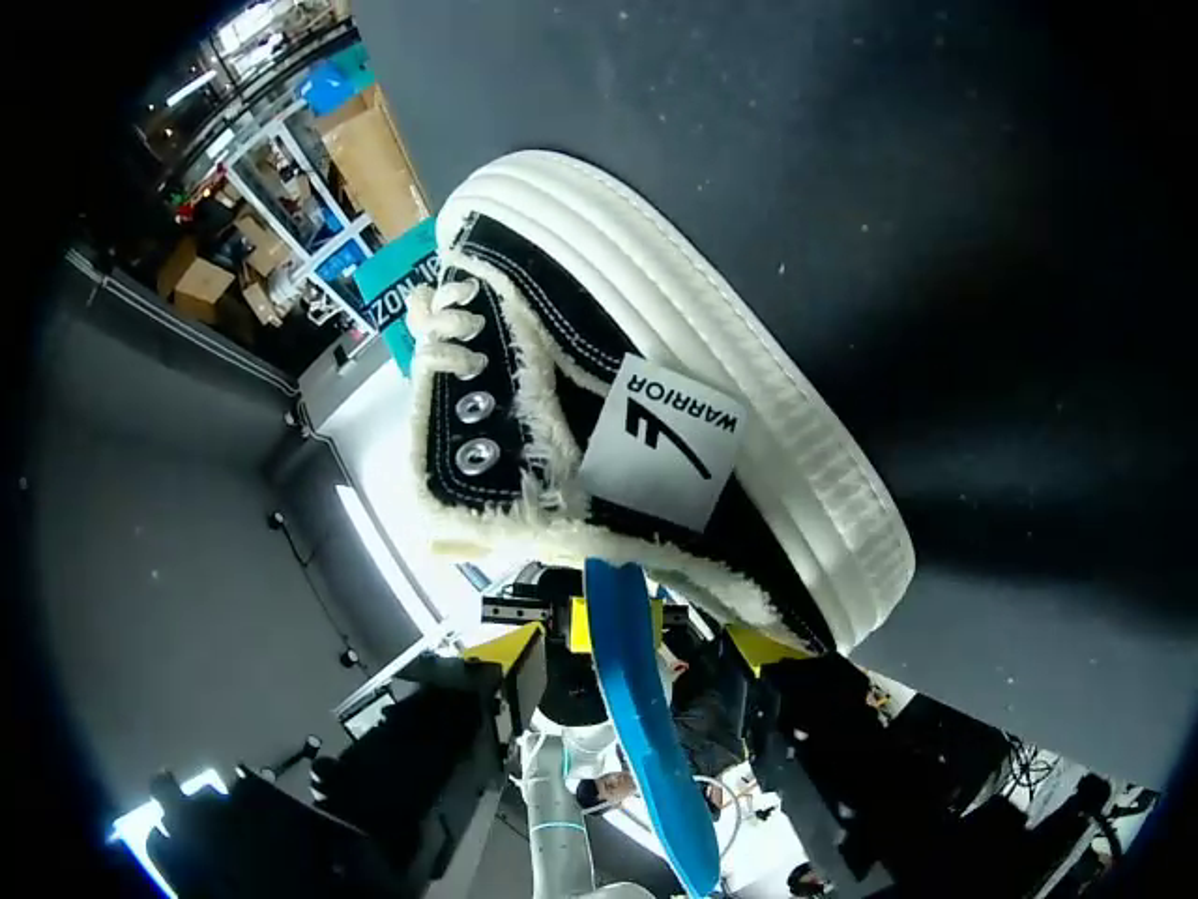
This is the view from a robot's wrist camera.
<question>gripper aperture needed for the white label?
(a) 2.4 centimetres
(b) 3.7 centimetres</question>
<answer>b</answer>
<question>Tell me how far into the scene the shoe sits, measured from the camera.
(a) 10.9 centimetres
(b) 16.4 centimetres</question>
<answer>a</answer>
